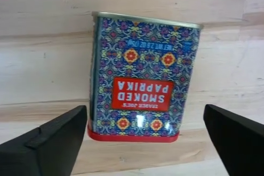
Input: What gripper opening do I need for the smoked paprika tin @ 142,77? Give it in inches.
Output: About 2.6 inches
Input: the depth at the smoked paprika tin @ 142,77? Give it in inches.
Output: About 4.4 inches
